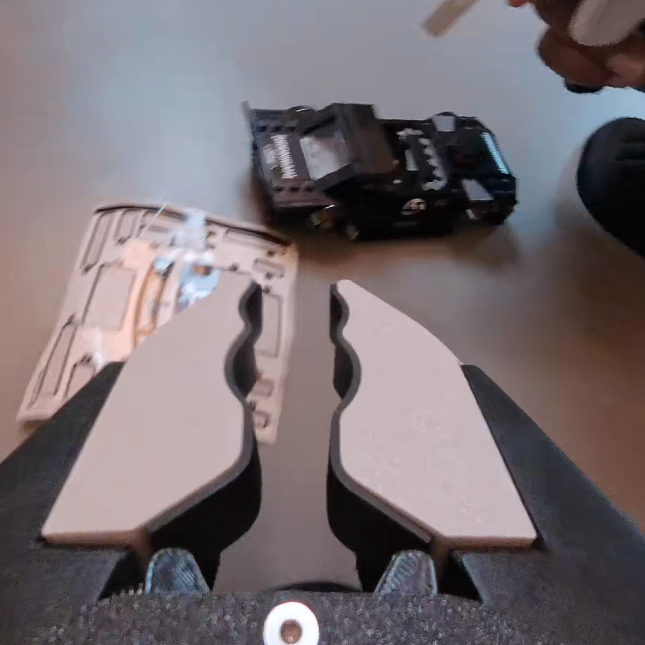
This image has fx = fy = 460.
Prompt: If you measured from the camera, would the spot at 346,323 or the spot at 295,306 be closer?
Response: spot at 346,323

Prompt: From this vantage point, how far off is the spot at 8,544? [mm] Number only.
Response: 59

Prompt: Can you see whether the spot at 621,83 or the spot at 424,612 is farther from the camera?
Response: spot at 621,83

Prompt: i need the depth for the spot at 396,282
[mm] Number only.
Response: 255

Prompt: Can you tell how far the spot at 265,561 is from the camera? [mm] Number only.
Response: 178

